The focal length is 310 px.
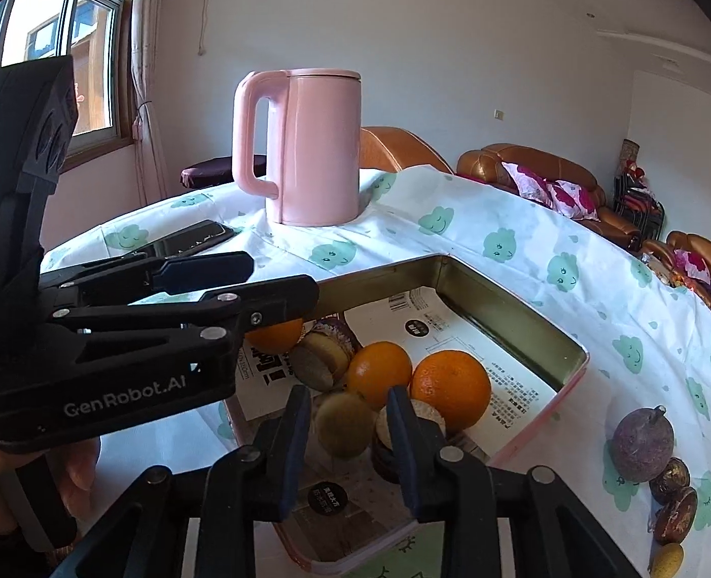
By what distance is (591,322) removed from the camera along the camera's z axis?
10.46 inches

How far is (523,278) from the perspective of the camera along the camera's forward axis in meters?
0.330

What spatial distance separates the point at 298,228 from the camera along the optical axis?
39.5 cm

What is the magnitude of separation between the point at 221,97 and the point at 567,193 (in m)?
2.967

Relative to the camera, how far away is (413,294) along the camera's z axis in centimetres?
26.3

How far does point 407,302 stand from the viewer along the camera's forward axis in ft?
0.846

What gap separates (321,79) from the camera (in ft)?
1.034

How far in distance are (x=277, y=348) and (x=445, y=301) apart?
0.527ft

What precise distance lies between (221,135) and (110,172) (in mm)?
866

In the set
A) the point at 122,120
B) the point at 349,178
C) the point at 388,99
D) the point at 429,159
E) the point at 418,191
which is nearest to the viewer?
the point at 349,178

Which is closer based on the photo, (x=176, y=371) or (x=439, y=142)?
(x=176, y=371)

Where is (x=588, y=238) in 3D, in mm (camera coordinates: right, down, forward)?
(311, -74, 328)

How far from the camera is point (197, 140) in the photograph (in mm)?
1894

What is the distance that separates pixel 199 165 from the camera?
171.1 centimetres

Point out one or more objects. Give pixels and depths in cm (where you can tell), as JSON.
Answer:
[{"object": "brownish-green kiwi", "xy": [345, 424], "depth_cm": 13.4}, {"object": "purple passion fruit", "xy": [643, 444]}, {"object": "metal tin", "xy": [510, 302], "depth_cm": 21.2}, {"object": "pink kettle", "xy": [310, 147], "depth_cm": 36.3}, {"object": "small yellow fruit", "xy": [667, 564]}]

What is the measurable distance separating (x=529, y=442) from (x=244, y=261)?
0.667 feet

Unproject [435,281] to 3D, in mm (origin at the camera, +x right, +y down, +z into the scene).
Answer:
(71, -7, 270)

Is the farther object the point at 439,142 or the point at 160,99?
the point at 439,142
